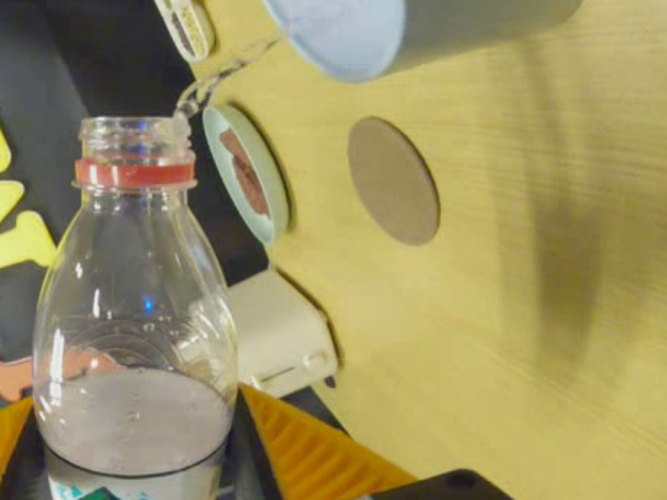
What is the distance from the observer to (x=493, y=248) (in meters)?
0.30

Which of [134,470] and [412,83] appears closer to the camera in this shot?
[134,470]

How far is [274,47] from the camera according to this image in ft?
1.37

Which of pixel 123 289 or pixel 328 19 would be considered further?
pixel 328 19

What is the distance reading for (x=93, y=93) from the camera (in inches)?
27.00

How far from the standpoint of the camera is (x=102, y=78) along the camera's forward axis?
684mm

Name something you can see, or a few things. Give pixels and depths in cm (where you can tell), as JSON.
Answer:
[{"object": "wooden desk", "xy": [609, 248]}, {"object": "round brown coaster", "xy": [393, 180], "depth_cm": 36.2}, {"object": "bottle", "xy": [135, 352], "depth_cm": 9.9}, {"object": "pale block", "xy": [277, 334], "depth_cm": 59.9}]

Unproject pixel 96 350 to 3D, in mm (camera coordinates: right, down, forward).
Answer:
(-52, 27, 96)

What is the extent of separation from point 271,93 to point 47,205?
504mm

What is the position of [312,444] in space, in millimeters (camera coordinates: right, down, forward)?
(-1, 57, 116)

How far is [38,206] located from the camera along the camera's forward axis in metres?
0.71

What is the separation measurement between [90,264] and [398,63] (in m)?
0.10

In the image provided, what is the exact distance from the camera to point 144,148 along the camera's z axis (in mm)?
98

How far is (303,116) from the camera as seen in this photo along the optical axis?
44.4cm

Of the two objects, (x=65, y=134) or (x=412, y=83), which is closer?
(x=412, y=83)

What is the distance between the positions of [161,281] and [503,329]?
278 mm

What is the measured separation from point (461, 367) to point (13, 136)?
786mm

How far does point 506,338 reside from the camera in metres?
0.32
